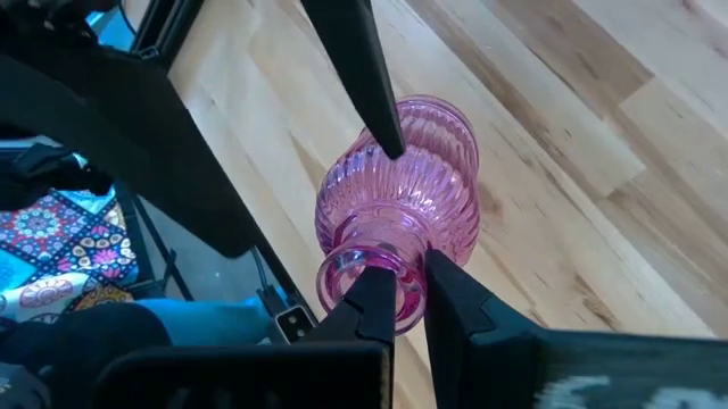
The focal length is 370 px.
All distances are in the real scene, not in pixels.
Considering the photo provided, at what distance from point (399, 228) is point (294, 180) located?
36.0cm

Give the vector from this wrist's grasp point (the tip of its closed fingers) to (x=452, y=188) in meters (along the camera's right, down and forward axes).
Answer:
(0.016, -0.024, 0.011)

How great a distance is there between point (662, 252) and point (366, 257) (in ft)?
0.926

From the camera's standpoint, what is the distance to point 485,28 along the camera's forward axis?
321mm

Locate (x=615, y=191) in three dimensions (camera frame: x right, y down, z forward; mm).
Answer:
(190, -11, 284)

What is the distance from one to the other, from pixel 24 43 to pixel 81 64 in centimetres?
1.1

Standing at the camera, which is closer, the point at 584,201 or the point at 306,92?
the point at 584,201

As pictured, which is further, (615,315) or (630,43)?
(615,315)

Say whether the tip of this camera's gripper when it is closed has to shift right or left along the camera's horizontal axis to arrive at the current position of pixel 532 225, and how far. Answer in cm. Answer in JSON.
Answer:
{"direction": "right", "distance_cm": 12.9}

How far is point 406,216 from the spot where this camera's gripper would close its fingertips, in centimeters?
1.5

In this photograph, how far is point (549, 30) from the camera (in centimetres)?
29.6

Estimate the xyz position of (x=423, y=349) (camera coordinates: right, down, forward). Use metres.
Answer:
(0.055, 0.149, 0.382)

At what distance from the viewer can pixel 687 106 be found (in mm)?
258

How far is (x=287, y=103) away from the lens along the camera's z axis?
0.444m

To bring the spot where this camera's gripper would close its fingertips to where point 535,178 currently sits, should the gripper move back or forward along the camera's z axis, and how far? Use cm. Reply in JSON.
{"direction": "forward", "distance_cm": 20.4}

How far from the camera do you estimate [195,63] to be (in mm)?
524

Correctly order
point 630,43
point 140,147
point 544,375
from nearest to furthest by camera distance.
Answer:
point 544,375
point 140,147
point 630,43

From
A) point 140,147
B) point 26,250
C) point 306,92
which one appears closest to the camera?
point 140,147

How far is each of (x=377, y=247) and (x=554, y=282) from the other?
27.0 centimetres

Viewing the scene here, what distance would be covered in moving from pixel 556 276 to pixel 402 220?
256mm

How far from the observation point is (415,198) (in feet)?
0.380

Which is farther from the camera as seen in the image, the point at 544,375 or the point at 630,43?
the point at 630,43

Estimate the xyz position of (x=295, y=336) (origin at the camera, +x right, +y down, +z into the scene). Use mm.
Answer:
(-85, 149, 417)

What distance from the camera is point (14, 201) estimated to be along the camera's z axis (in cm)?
55.9

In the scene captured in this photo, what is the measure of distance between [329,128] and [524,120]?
206mm

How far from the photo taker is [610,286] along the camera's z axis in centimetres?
29.2

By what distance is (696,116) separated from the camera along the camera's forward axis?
25.6 centimetres
